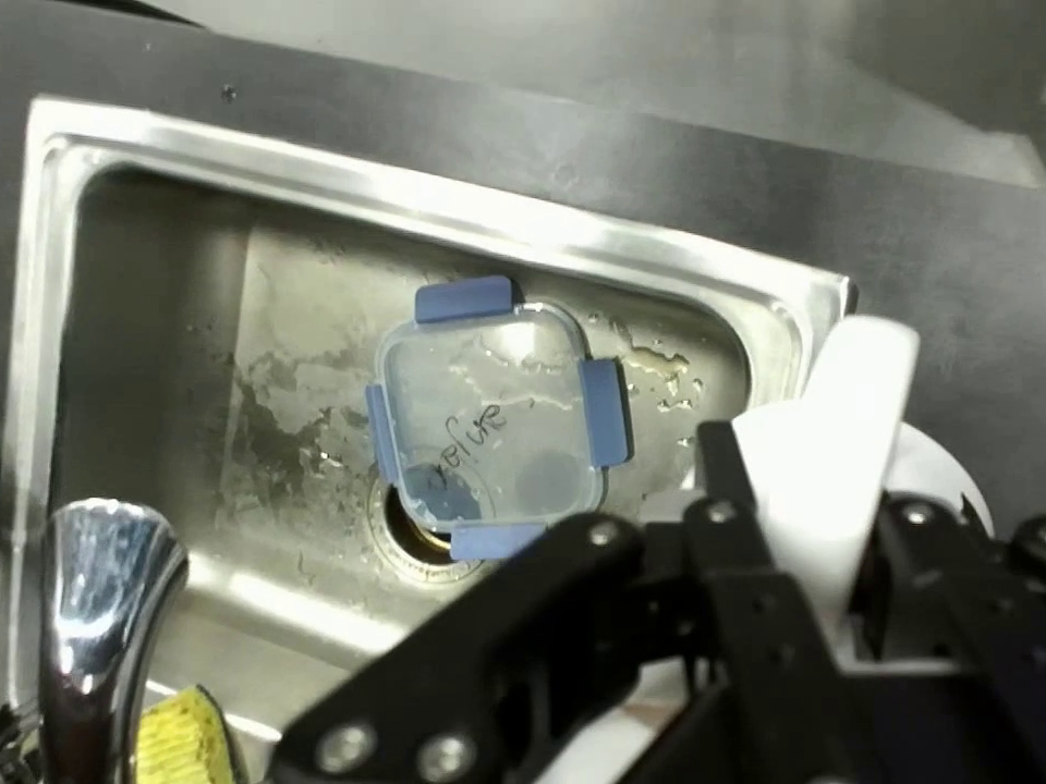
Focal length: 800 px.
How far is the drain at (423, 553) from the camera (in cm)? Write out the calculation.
True size ≈ 9.6 cm
Endpoints: (368, 508), (455, 580)
Apparent size = sqrt((455 - 368)^2 + (580 - 508)^2) = 113 px
Depth = focal length * true size / apparent size = 800 * 9.6 / 113 = 68.0 cm
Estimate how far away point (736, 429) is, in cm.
16.0
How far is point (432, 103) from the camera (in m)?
0.47
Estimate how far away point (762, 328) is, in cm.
43.9
